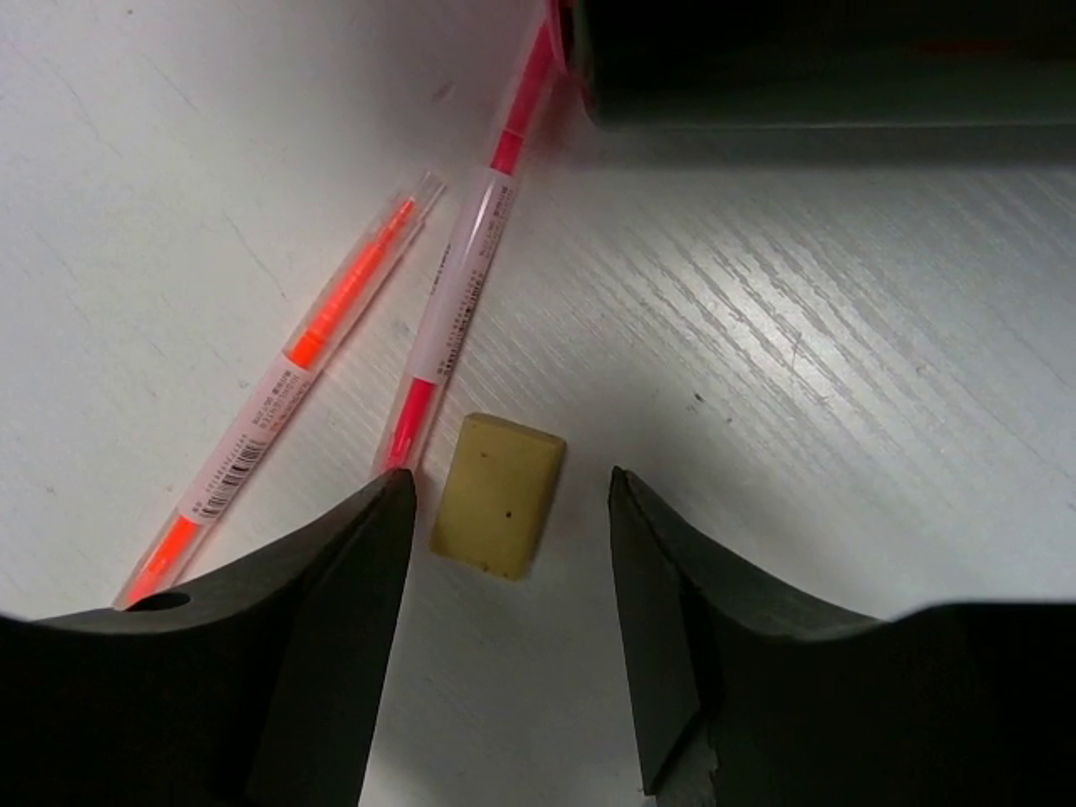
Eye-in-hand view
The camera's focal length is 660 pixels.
The object referred to as the small pale-yellow rectangular eraser is roughly 3.5 cm long.
To grasp the small pale-yellow rectangular eraser, the gripper must open about 2.4 cm.
The range from the camera to the barcode label is 16.0 cm.
